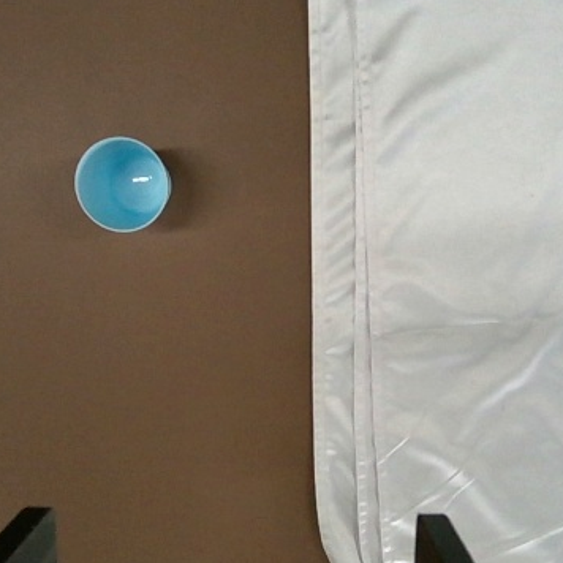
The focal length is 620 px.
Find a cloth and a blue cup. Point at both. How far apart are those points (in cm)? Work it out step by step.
Cloth: at (546, 105), depth ≈ 56.9 cm
Blue cup: at (120, 177), depth ≈ 57.8 cm
Gap in the image plane ≈ 40.5 cm
Depth gap = 57.8 - 56.9 = 0.9 cm
Distance = √(gap in the image plane² + depth gap²) = √(40.5² + 0.9²) = 40.5 cm
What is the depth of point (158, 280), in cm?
60.0
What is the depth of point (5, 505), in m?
0.644
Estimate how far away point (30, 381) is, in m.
0.618
